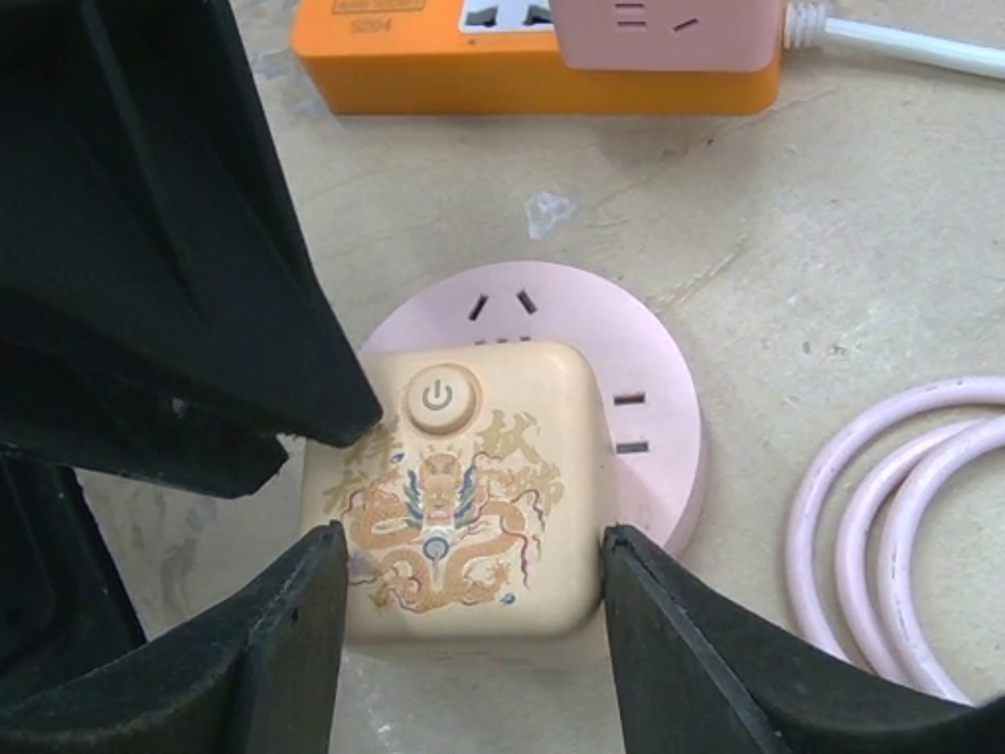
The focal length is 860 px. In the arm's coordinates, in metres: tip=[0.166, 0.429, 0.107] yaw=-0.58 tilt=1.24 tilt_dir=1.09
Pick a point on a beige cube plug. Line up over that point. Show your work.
Beige cube plug: pixel (468, 494)
Going straight down, the gripper lands at: (477, 561)
Gap right in the image: about -0.001 m
Gap up in the image: about 0.012 m
Image right, in the arm's axes = (cos(yaw), sin(yaw)) = (cos(-0.58), sin(-0.58)) = (0.836, -0.548)
Image up, in the arm's axes = (-sin(yaw), cos(yaw)) = (0.548, 0.836)
Move = gap right * image right + gap up * image up = -0.001 * (0.836, -0.548) + 0.012 * (0.548, 0.836) = (0.006, 0.011) m
New position = tip + move = (0.166, 0.429) + (0.006, 0.011) = (0.172, 0.440) m
Distance to move = sqrt(0.006^2 + 0.011^2) = 0.013 m
Lined up already (within 0.02 m)? 0.013 < 0.02, so yes
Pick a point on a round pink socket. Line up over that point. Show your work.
Round pink socket: pixel (504, 302)
Going straight down, the gripper lands at: (477, 561)
Gap right in the image: about -0.008 m, after correcting for the viewing angle (in raw pixels, the point is right of the landing spot)
Gap up in the image: about 0.085 m
Image right, in the arm's axes = (cos(yaw), sin(yaw)) = (cos(-0.58), sin(-0.58)) = (0.836, -0.548)
Image up, in the arm's axes = (-sin(yaw), cos(yaw)) = (0.548, 0.836)
Move = gap right * image right + gap up * image up = -0.008 * (0.836, -0.548) + 0.085 * (0.548, 0.836) = (0.040, 0.075) m
New position = tip + move = (0.166, 0.429) + (0.040, 0.075) = (0.206, 0.504) m
Distance to move = sqrt(0.040^2 + 0.075^2) = 0.085 m
Lined up already (within 0.02 m)? 0.085 >= 0.02, so no
